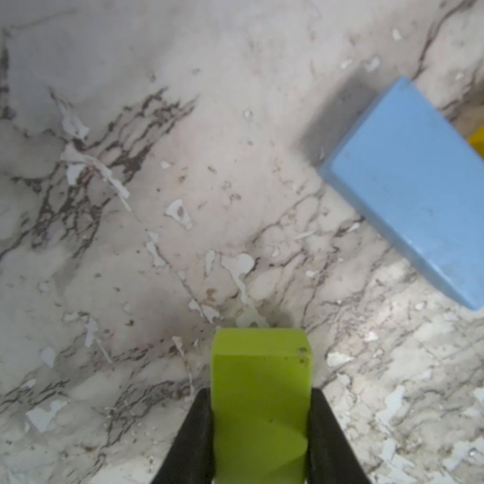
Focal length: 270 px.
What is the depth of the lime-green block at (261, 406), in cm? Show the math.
Physical size ≈ 2.7 cm
Edges: (211, 406), (309, 406)
Size in pixels = 309 - 211 = 98 px
Depth = focal length * physical size / size in pixels = 270 * 2.7 / 98 = 7.4 cm
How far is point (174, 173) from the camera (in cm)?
8.8
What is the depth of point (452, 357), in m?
0.10
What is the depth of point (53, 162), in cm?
8.8
